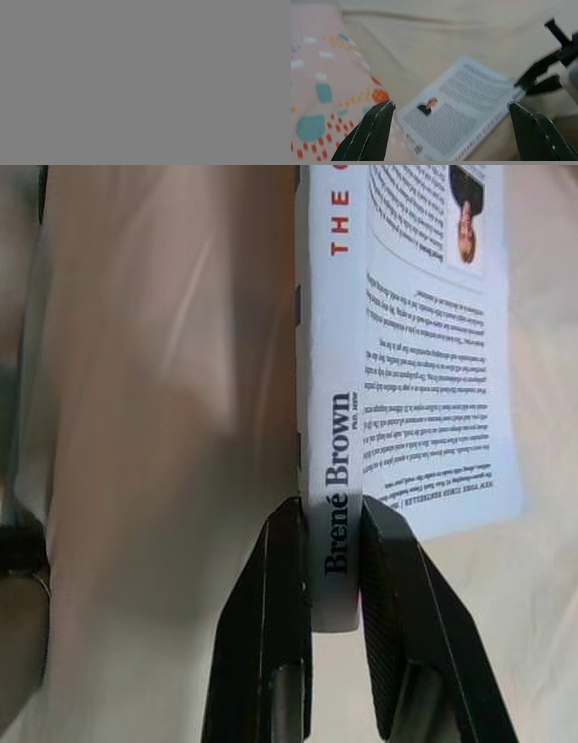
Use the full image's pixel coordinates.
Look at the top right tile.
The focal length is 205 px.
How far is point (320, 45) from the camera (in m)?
0.32
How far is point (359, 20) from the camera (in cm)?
56.4
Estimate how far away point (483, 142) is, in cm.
28.9
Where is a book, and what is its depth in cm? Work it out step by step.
Pixel: (463, 111)
Opposite edges: (426, 88), (481, 142)
Size in pixels = √((481 − 426)² + (142 − 88)²) = 77 px
True size ≈ 12.7 cm
Depth = focal length × true size / size in pixels = 205 × 12.7 / 77 = 33.8 cm
